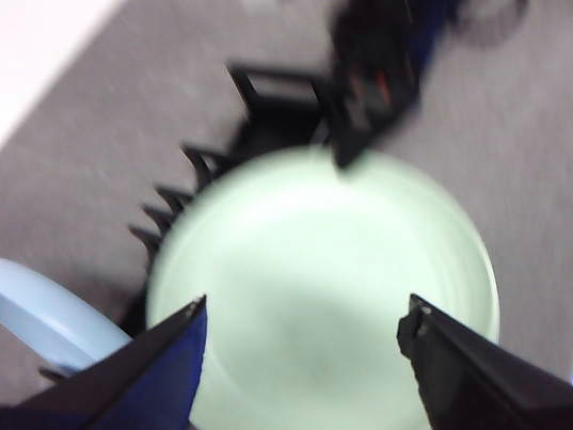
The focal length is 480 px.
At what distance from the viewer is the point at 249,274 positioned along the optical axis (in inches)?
13.20

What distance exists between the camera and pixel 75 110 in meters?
0.717

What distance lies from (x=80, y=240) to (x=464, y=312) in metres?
0.445

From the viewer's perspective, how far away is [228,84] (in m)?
0.618

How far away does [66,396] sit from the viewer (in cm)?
8.3

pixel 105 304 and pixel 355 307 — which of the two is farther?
pixel 105 304

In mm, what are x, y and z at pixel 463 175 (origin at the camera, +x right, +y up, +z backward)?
(159, 36, -430)

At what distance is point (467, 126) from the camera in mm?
454

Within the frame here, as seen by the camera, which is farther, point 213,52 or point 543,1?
point 213,52

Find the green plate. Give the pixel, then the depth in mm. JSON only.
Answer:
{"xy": [320, 303], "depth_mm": 326}

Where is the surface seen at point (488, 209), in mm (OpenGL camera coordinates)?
(171, 5, -406)

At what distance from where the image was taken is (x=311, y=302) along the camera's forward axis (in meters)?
0.326

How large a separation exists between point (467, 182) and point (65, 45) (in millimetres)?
643

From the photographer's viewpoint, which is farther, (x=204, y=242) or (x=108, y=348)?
(x=204, y=242)

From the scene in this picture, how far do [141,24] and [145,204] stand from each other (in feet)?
1.130

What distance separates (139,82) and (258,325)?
0.490 meters

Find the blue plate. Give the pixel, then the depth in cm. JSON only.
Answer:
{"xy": [32, 315], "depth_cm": 29.3}

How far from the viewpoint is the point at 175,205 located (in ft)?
1.455

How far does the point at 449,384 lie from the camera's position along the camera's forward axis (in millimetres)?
101
